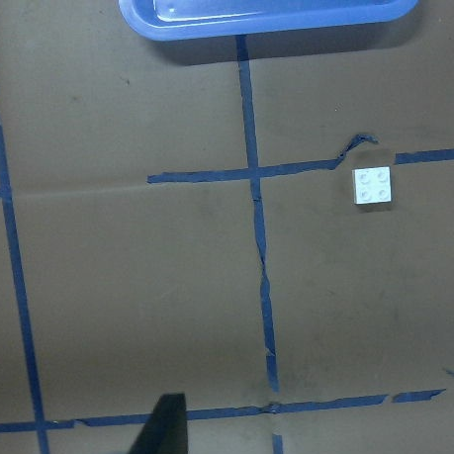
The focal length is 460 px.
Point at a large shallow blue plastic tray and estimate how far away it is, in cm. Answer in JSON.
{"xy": [163, 20], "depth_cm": 41.9}
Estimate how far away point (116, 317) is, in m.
0.453
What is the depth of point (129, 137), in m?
0.433
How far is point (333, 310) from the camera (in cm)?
45.1
